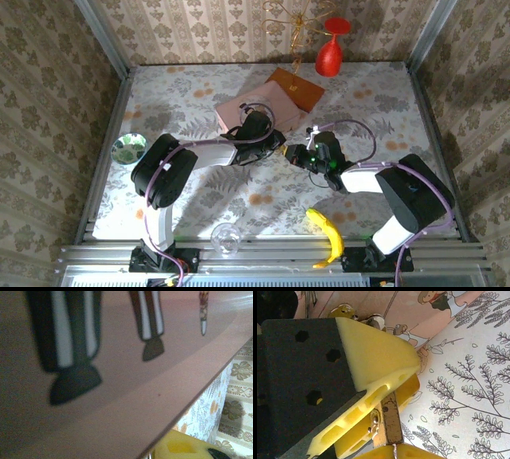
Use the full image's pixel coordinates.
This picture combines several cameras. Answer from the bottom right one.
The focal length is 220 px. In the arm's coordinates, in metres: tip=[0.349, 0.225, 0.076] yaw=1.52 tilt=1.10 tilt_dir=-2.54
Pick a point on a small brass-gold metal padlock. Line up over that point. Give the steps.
Small brass-gold metal padlock: pixel (391, 425)
Where the gripper would land: (470, 452)
Gap right in the image ≈ 0.003 m
Gap up in the image ≈ 0.011 m
Image right, in the arm's axes = (cos(yaw), sin(yaw)) = (cos(1.52), sin(1.52)) = (0.051, 0.999)
Image up, in the arm's axes = (-sin(yaw), cos(yaw)) = (-0.999, 0.051)
Move = gap right * image right + gap up * image up = 0.003 * (0.051, 0.999) + 0.011 * (-0.999, 0.051) = (-0.011, 0.004) m
Goal = tip + move = (0.349, 0.225) + (-0.011, 0.004) = (0.338, 0.229) m
Distance to move = sqrt((-0.011)^2 + 0.004^2) = 0.012 m
Lined up before moving (within 0.02 m)? 0.012 < 0.02, so yes
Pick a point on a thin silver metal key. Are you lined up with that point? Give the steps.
Thin silver metal key: pixel (375, 421)
Where the gripper would land: (470, 452)
Gap right in the image ≈ -0.008 m
Gap up in the image ≈ 0.015 m
Image right, in the arm's axes = (cos(yaw), sin(yaw)) = (cos(1.52), sin(1.52)) = (0.051, 0.999)
Image up, in the arm's axes = (-sin(yaw), cos(yaw)) = (-0.999, 0.051)
Move = gap right * image right + gap up * image up = -0.008 * (0.051, 0.999) + 0.015 * (-0.999, 0.051) = (-0.015, -0.007) m
Goal = tip + move = (0.349, 0.225) + (-0.015, -0.007) = (0.334, 0.218) m
Distance to move = sqrt((-0.015)^2 + (-0.007)^2) = 0.017 m
Lined up (within 0.02 m)? 0.017 < 0.02, so yes
